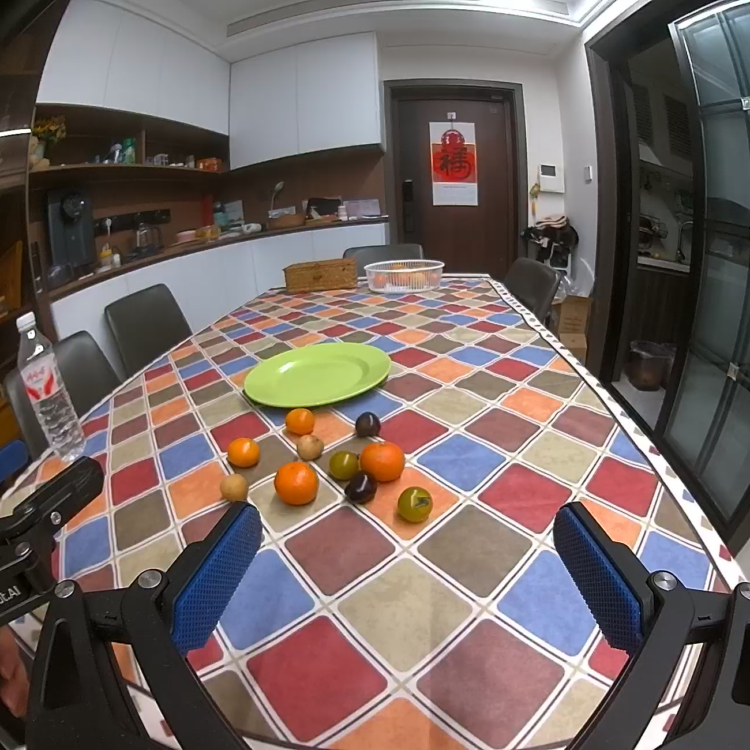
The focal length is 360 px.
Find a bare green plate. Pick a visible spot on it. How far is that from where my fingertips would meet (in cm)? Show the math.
Where the fingertips would meet: at (411, 496), depth: about 12.9 cm
Bare green plate: at (318, 374), depth: about 53.6 cm
Forward = object depth - fingertip depth = 53.6 - 12.9 = 40.7 cm
Right of the fingertips: about -14.0 cm
Down from the fingertips: about -7.3 cm
Straight-line distance = sqrt(forward^2 + right^2 + down^2) = sqrt(40.7^2 + (-14.0)^2 + (-7.3)^2) = 43.7 cm
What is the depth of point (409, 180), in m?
2.253
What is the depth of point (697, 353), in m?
1.097
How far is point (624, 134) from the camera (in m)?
1.306
